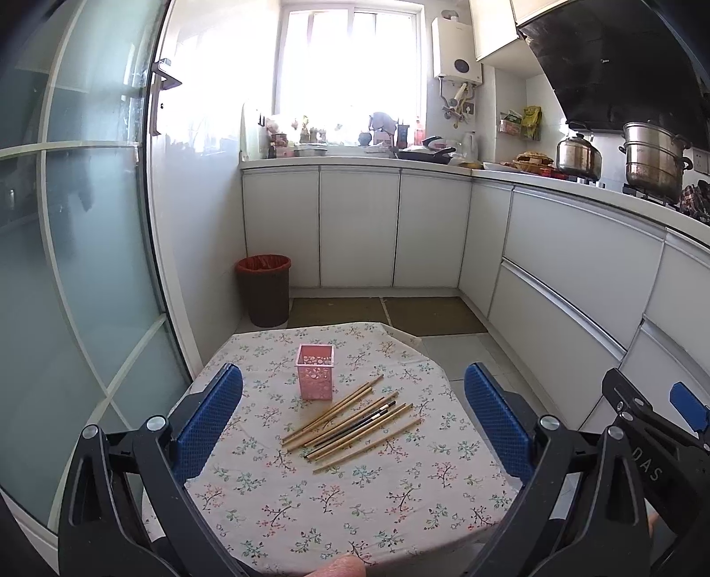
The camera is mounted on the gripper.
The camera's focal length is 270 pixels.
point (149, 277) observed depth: 17.8 in
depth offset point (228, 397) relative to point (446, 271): -56.4 in
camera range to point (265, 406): 20.9 in
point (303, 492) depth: 13.9 in
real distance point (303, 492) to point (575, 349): 32.8 in
